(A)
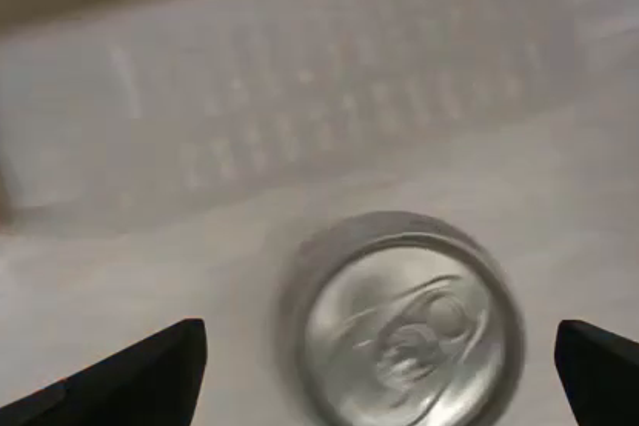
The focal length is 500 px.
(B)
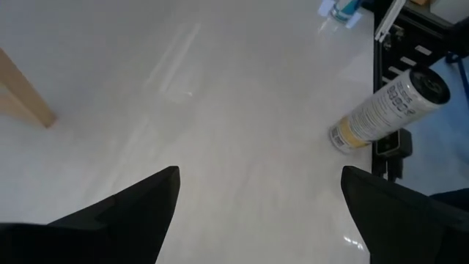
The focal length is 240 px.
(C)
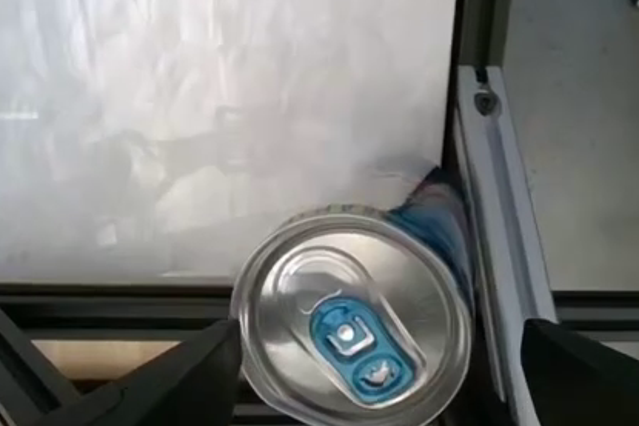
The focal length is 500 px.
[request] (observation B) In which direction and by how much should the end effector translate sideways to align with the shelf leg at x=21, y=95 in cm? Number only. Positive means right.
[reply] -22.5
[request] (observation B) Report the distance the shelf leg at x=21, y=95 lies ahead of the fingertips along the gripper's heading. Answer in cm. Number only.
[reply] 13.5
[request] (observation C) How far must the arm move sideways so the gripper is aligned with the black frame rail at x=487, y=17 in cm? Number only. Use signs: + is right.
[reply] 5.5
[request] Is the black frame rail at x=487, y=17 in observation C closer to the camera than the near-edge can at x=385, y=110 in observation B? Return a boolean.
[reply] true
